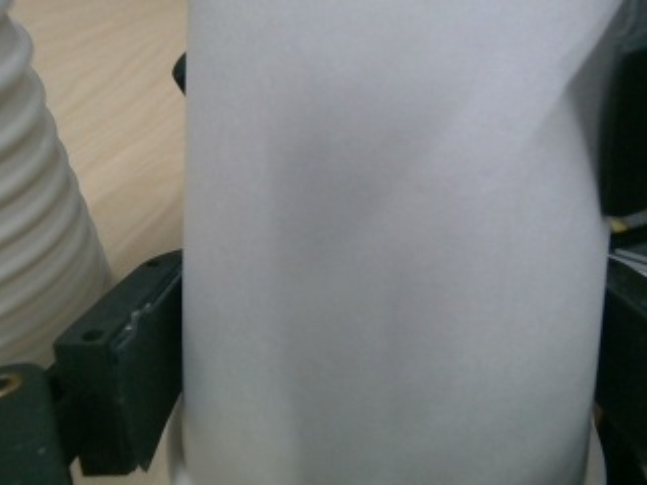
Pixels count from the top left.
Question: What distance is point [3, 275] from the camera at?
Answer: Its depth is about 12.5 cm.

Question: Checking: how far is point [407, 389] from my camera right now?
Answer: Depth: 5.9 cm.

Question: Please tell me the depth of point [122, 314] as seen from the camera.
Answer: Close to 7.0 cm.

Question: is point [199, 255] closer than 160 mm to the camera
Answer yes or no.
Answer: yes

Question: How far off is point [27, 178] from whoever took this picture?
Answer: Approximately 12.3 cm.

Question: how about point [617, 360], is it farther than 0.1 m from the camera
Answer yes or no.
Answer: no

